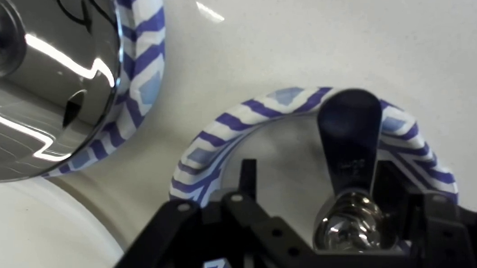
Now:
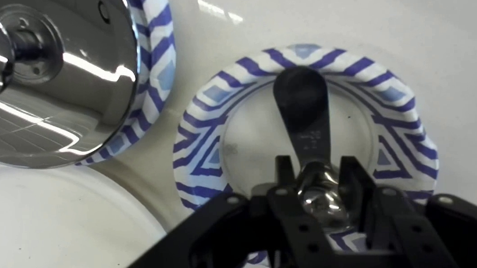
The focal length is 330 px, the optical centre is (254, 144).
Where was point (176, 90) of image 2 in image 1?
[158, 104]
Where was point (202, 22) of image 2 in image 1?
[197, 30]
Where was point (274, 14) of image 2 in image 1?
[279, 33]
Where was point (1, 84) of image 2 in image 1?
out of view
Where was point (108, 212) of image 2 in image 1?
[60, 226]
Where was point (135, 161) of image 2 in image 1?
[99, 173]
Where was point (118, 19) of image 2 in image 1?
[99, 17]
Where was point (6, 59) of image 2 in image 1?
out of view
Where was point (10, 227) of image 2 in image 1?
out of view
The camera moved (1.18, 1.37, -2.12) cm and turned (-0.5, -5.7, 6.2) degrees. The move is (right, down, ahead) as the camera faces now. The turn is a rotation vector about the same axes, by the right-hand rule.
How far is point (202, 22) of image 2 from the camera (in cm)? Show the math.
Match in image 1: (197, 30)
Lens distortion: small
With the camera's turn undone = (197, 30) rotated by (0.5, 5.7, -6.2) degrees = (218, 33)
Disparity in x = 218 - 202 = 16 px
Pixels from centre = 218 - 254 = -36 px
Depth = (focal length × move right - pixels from centre × move ahead) / disparity = (330 × 1.18 - (-36) × (-2.12)) / 16 = (389.4 - 76.32) / 16 = 313.08 / 16 = 19.6 cm
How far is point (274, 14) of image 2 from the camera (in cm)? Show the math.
Match in image 1: (279, 33)
Lens distortion: small
With the camera's turn undone = (279, 33) rotated by (0.5, 5.7, -6.2) degrees = (300, 25)
Disparity in x = 300 - 274 = 26 px
Pixels from centre = 300 - 254 = 46 px
Depth = (focal length × move right - pixels from centre × move ahead) / disparity = (330 × 1.18 - 46 × (-2.12)) / 26 = (389.4 - (-97.52)) / 26 = 486.92 / 26 = 18.7 cm
